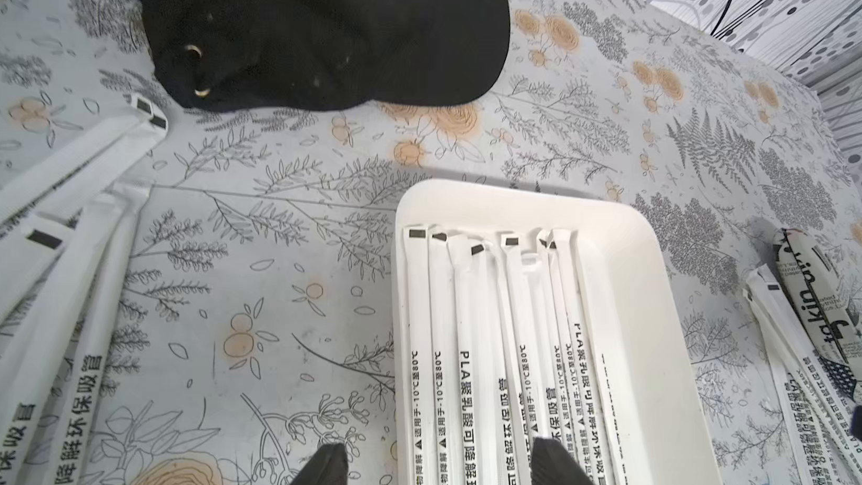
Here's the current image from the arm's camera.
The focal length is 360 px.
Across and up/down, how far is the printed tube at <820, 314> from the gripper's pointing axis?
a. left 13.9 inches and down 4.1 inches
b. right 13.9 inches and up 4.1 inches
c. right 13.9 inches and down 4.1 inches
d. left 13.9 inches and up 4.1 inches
c
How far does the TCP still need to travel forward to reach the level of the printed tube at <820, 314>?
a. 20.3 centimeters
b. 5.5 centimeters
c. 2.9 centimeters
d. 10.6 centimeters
a
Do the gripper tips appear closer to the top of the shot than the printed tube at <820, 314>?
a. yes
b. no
b
